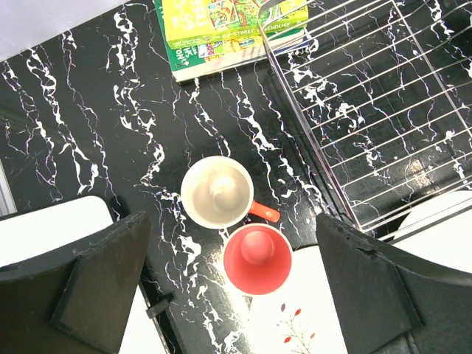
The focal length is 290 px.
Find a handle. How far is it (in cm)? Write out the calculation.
Location: (258, 209)
Edges: (251, 206), (278, 218)
Apparent size = √((278 - 251)² + (218 - 206)²) = 30 px
Real size ≈ 3.6 cm
Distance from the camera = focal length · real size / apparent size = 290 · 3.6 / 30 = 34.8 cm
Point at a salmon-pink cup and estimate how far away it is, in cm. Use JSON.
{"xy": [258, 251], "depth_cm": 40.7}
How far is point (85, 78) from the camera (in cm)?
46.5
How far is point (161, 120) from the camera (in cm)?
44.6
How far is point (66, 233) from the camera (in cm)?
37.3
